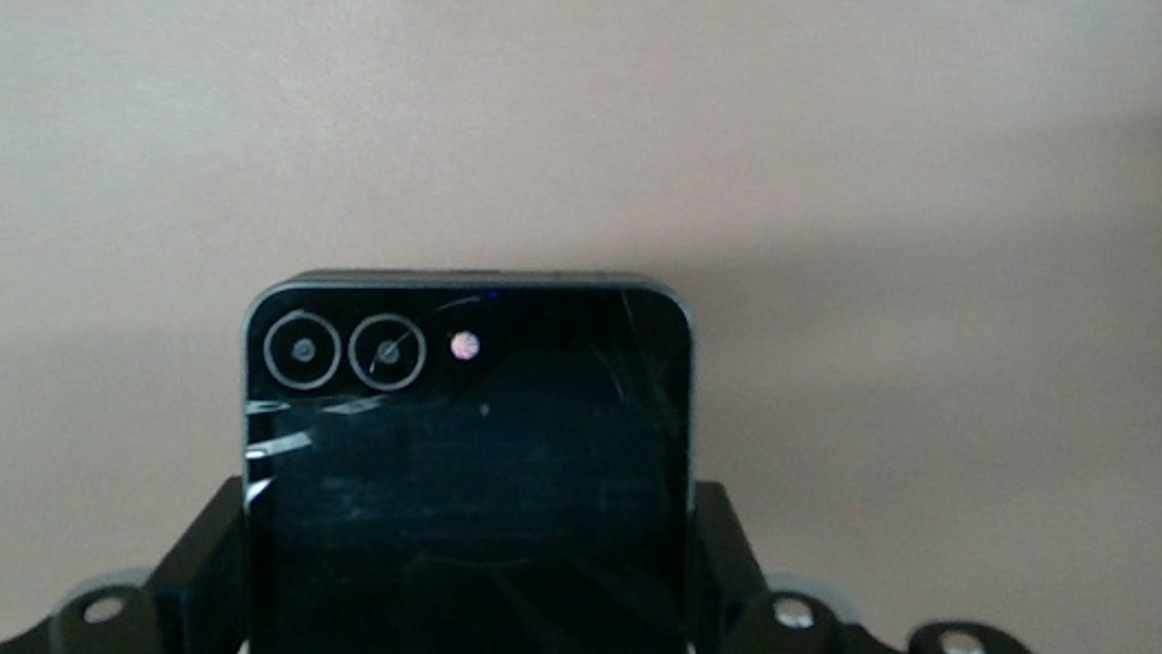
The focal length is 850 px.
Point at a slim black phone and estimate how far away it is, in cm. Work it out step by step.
Position in the image: (472, 478)
Endpoints: (247, 500), (689, 500)
Apparent size = 689 - 247 = 442 px
Real size: about 7.3 cm
Distance = focal length * real size / apparent size = 850 * 7.3 / 442 = 14.0 cm
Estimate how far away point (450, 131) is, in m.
0.29
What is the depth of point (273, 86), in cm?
29.2
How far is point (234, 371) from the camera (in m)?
0.30
